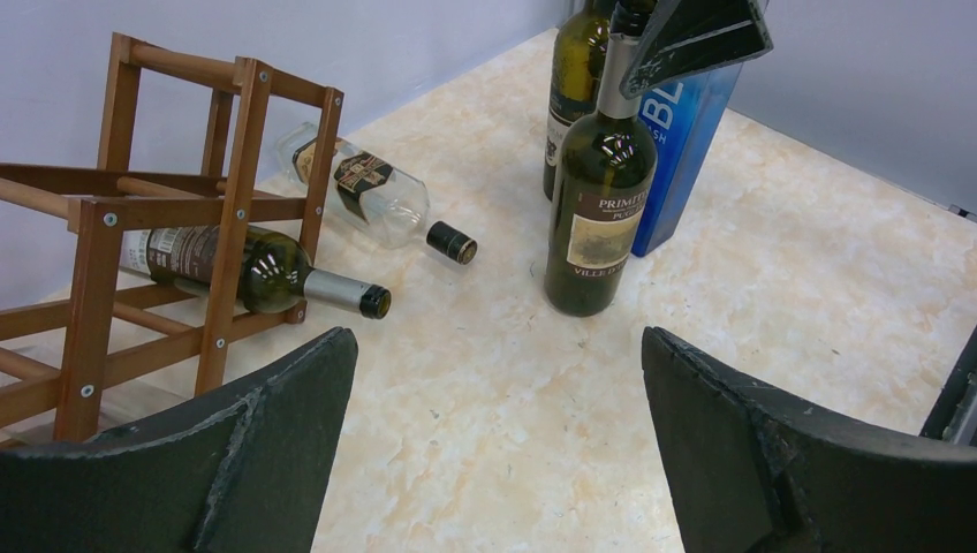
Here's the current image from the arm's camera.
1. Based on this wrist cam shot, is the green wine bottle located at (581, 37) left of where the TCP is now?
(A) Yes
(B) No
(B) No
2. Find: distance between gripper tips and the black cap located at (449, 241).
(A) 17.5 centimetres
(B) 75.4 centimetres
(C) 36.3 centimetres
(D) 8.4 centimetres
(C) 36.3 centimetres
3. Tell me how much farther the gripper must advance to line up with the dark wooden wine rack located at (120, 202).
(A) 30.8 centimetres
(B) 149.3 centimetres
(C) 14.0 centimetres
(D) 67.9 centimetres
(C) 14.0 centimetres
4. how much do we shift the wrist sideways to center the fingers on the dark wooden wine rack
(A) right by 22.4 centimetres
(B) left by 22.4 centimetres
(B) left by 22.4 centimetres
